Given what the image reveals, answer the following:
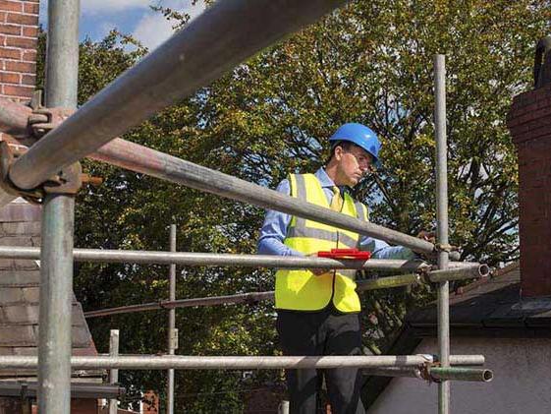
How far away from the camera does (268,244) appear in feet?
14.1

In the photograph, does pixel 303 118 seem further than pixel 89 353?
Yes

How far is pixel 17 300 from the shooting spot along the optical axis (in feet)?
21.1

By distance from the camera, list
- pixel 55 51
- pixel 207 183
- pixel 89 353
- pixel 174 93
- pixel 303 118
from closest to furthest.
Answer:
pixel 174 93, pixel 55 51, pixel 207 183, pixel 89 353, pixel 303 118

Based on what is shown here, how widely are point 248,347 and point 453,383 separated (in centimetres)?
1021

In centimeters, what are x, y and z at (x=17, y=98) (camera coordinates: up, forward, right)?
(81, 716, -193)

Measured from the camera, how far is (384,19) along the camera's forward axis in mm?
20425

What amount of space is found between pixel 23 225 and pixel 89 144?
570 centimetres

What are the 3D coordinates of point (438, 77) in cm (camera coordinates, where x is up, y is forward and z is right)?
(62, 458, 78)

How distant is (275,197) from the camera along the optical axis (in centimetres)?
271

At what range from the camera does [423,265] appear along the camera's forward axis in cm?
431

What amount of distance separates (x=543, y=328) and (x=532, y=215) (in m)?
1.42

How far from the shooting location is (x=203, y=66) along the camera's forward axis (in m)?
1.18

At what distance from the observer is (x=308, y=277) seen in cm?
442

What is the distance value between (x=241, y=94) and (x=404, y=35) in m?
3.75

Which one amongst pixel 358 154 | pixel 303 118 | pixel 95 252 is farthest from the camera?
pixel 303 118

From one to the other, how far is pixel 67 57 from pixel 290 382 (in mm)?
2808

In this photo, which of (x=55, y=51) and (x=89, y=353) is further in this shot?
(x=89, y=353)

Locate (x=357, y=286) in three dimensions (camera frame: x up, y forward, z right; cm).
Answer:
(-40, 475, 41)

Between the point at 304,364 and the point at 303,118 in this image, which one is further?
the point at 303,118

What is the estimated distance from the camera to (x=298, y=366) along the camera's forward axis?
3914mm

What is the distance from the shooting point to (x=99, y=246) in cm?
2656

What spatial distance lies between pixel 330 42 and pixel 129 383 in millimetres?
10601
